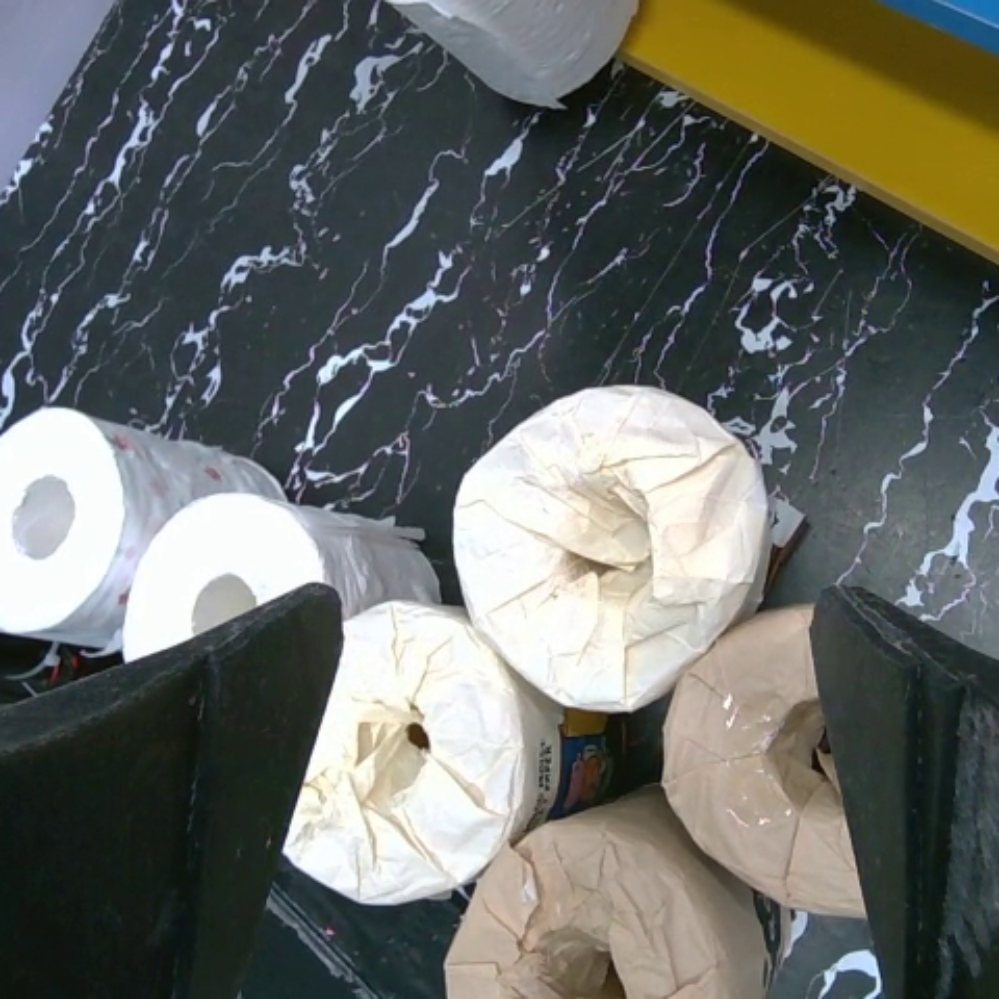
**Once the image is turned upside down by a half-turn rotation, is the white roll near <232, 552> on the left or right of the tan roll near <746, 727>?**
right

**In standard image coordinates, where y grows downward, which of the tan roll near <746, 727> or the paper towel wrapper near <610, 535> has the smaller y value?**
the paper towel wrapper

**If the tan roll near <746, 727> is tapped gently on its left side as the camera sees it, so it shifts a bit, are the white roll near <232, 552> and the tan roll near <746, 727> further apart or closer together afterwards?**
further apart

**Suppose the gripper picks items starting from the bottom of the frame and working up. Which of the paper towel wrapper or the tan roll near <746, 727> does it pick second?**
the paper towel wrapper

